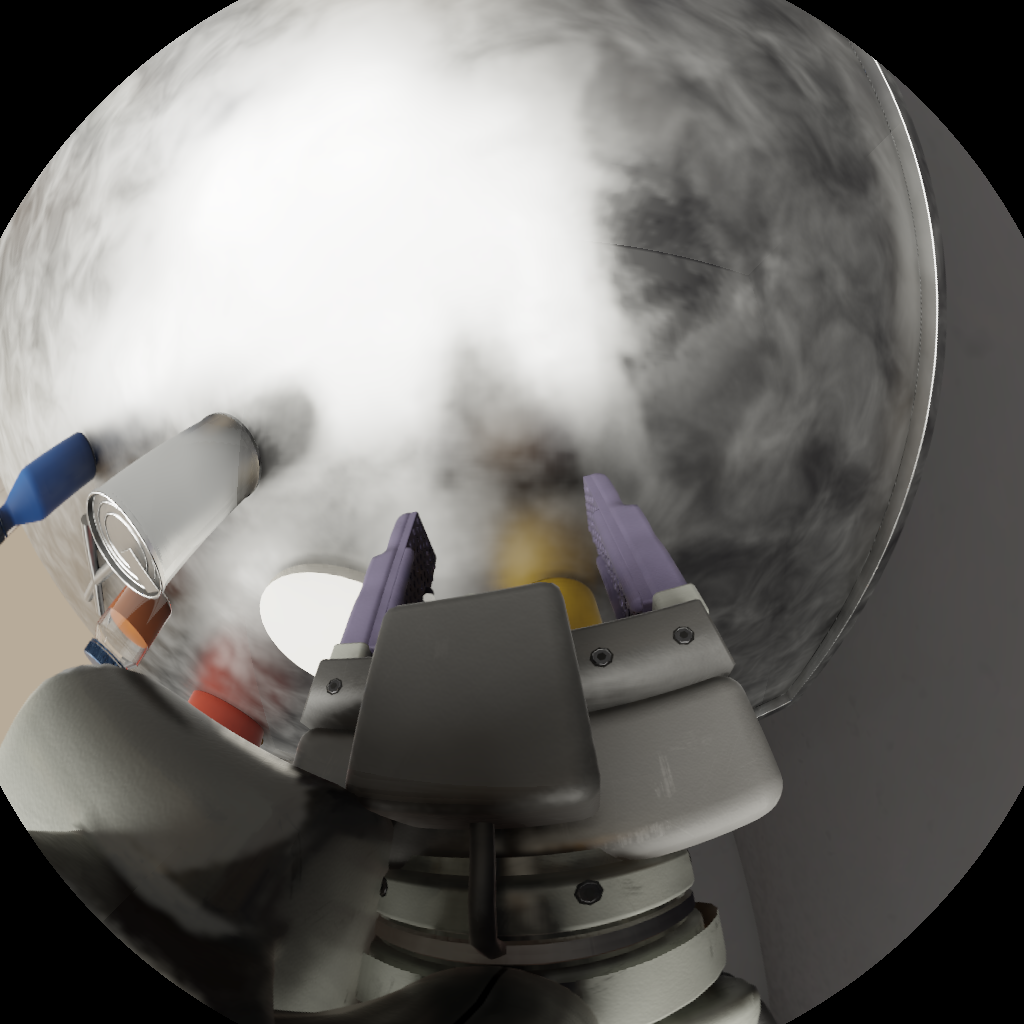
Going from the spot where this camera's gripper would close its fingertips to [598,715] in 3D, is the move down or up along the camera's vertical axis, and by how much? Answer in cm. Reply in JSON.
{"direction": "down", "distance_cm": 3.3}

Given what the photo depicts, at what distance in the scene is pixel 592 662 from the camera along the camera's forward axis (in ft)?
0.208

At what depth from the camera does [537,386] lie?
0.157 meters

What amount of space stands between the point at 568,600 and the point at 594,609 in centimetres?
2.0

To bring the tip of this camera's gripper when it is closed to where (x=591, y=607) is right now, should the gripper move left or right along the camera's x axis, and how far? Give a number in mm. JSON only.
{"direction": "right", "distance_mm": 51}

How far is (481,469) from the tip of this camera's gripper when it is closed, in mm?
35

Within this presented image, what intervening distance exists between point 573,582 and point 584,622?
33 millimetres

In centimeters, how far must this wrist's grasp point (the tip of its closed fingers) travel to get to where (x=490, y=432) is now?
4.4

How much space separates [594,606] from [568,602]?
22 mm

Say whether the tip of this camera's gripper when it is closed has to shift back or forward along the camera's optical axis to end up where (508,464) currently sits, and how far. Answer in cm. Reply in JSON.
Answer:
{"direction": "forward", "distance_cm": 2.0}

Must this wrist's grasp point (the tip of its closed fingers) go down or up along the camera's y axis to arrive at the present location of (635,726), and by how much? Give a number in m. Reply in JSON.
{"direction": "down", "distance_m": 0.033}

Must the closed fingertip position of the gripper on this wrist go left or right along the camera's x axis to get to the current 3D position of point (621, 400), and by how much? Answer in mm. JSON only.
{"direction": "right", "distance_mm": 57}

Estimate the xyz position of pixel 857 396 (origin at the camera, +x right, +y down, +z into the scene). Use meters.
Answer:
(0.252, -0.084, 0.156)

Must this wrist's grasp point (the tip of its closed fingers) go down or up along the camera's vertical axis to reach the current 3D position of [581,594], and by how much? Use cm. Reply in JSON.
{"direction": "down", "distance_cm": 4.7}

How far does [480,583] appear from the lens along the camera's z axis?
22.0 centimetres

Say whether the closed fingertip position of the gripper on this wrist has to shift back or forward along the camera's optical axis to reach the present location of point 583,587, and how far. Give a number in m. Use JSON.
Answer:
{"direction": "forward", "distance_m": 0.057}

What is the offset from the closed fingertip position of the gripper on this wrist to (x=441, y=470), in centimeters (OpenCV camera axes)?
(-3.3, -2.5, 1.9)

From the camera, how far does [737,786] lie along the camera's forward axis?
0.034 meters

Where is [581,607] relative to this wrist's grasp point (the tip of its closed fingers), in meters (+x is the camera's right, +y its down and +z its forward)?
(0.044, 0.052, 0.038)

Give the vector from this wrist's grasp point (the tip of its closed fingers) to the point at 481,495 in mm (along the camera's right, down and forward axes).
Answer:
(-13, -12, 28)
